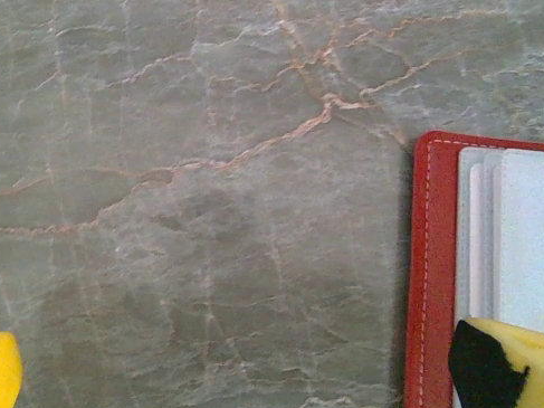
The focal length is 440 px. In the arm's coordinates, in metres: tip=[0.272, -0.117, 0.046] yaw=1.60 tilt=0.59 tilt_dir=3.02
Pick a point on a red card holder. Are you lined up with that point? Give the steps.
Red card holder: pixel (432, 256)
Where the gripper would land: (222, 312)
Gap right in the picture ≈ 0.064 m
Gap up in the picture ≈ 0.016 m
Picture right, in the arm's axes = (cos(yaw), sin(yaw)) = (cos(1.60), sin(1.60)) = (-0.029, 1.000)
Picture up, in the arm's axes = (-sin(yaw), cos(yaw)) = (-1.000, -0.029)
Move = gap right × picture right + gap up × picture up = 0.064 × (-0.029, 1.000) + 0.016 × (-1.000, -0.029) = (-0.018, 0.064) m
Target = tip + move = (0.272, -0.117) + (-0.018, 0.064) = (0.254, -0.053) m
Length of the move = √((-0.018)² + 0.064²) = 0.066 m
Lined up (within 0.02 m)? 0.066 ≥ 0.02, so no
